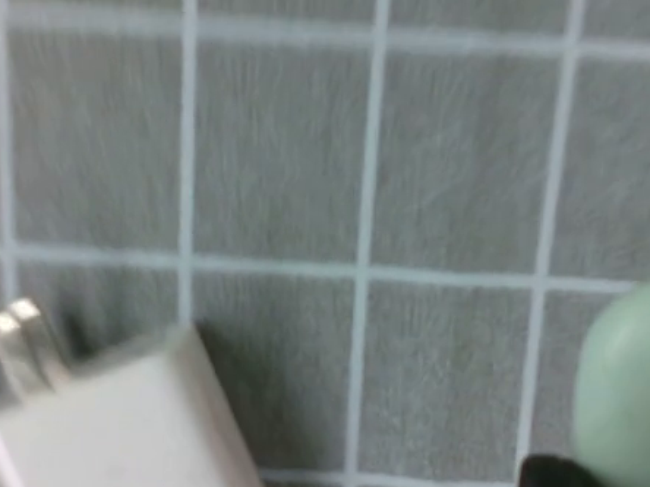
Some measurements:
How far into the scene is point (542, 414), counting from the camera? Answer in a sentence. That's 20.2 centimeters.
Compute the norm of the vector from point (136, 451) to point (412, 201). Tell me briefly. Roughly 7.9 centimeters in a straight line.
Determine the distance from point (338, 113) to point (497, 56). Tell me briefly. Roughly 3.4 centimeters.
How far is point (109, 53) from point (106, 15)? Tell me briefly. Around 0.8 centimeters, point to point.
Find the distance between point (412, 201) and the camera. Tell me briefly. 19.5 centimeters or so.
